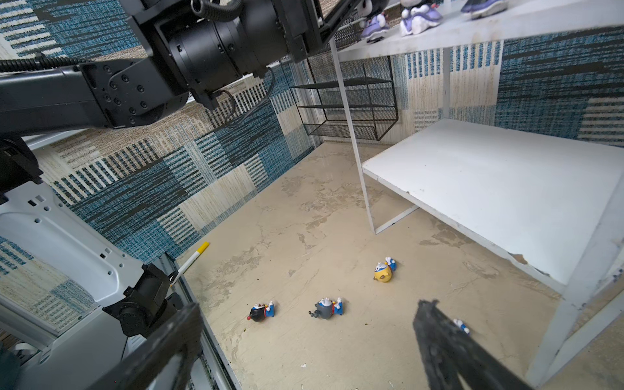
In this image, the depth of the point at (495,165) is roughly 0.284 meters.
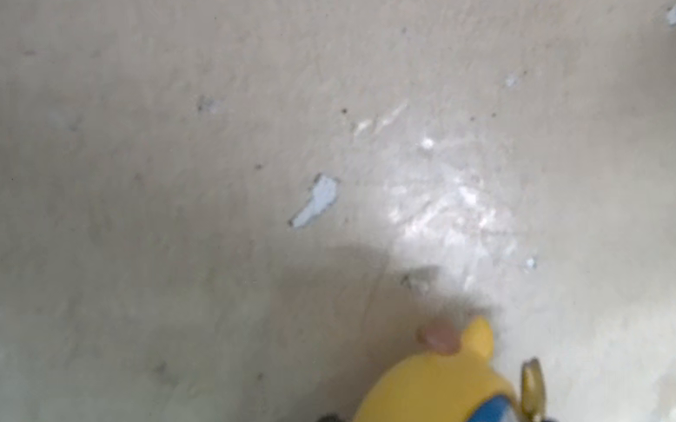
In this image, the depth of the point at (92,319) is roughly 0.101 meters.
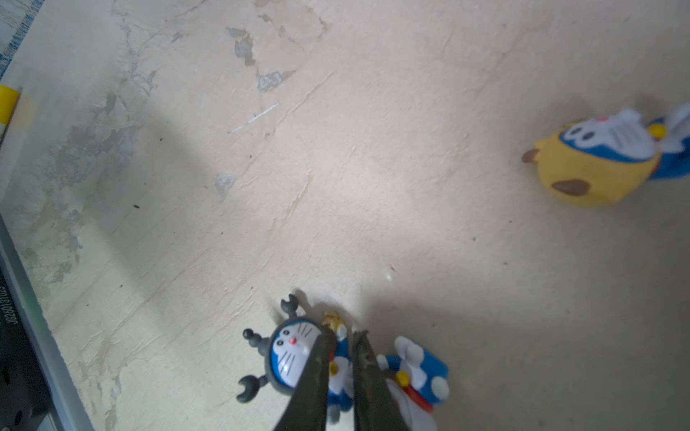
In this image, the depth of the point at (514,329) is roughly 0.098 meters.
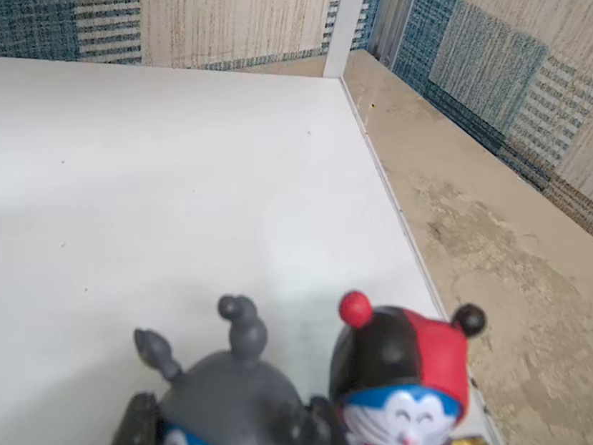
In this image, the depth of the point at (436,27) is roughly 0.630 meters.
